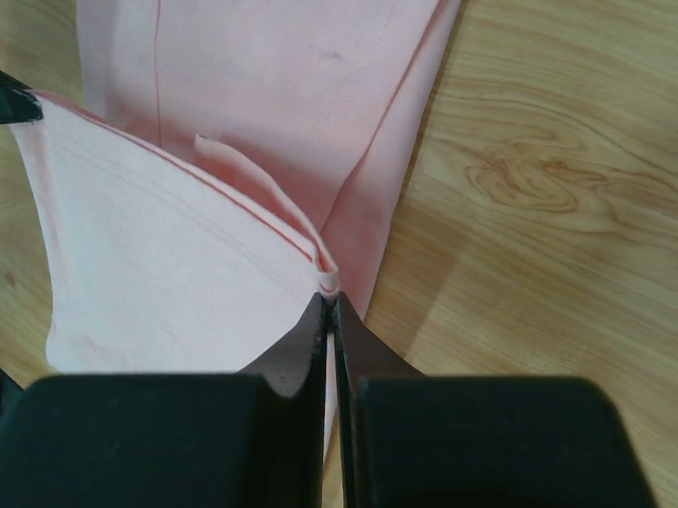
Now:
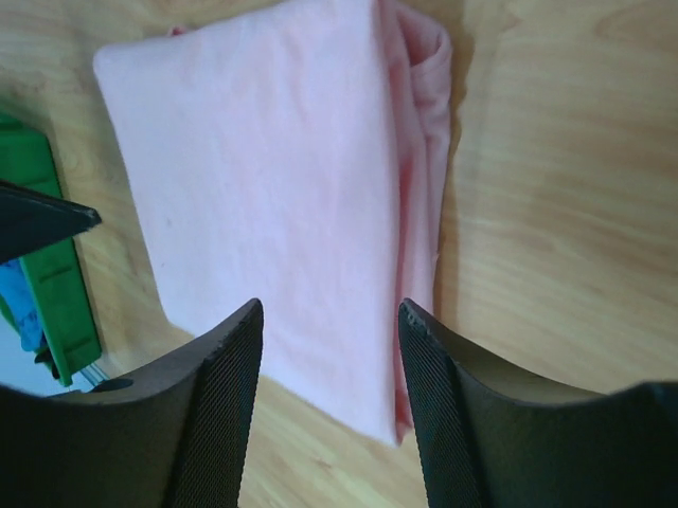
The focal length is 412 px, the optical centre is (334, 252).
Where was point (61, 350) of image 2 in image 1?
out of view
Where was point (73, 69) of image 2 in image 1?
out of view
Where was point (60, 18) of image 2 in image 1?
out of view
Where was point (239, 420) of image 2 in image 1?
on the gripper
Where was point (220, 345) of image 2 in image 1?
on the gripper
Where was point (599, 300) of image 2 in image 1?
out of view
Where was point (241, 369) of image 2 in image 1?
on the gripper
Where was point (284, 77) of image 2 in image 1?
out of view
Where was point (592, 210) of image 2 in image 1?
out of view
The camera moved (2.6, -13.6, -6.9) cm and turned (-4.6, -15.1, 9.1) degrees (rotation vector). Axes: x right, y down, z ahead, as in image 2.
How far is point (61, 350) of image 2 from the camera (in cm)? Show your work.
In image 1: out of view, so can't triangulate
Estimated depth ≈ 56.3 cm
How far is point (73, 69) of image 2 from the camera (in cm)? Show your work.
In image 1: out of view, so can't triangulate
Estimated depth ≈ 36.7 cm
